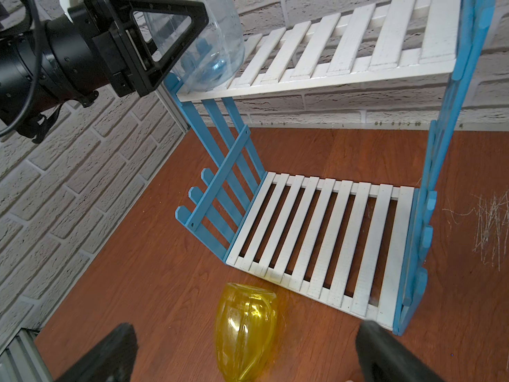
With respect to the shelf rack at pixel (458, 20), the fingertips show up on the left side of the frame.
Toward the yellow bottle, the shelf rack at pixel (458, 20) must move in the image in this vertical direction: down.
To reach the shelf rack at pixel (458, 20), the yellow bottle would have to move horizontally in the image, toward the right.
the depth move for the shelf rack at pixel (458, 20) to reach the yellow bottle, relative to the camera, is farther
